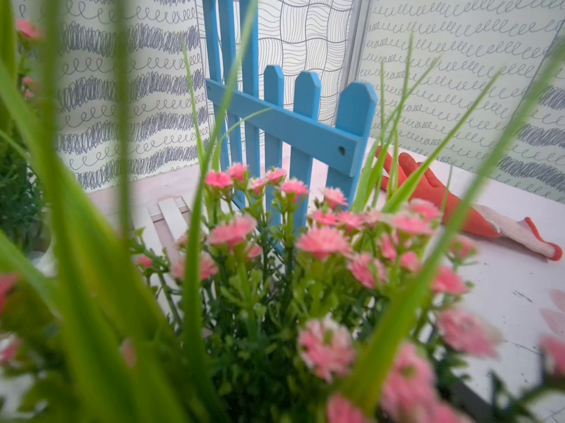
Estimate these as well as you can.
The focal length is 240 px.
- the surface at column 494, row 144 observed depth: 18 inches
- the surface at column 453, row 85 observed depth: 19 inches
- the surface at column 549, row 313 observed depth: 8 inches
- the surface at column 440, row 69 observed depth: 19 inches
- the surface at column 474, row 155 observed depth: 19 inches
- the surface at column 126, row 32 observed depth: 12 inches
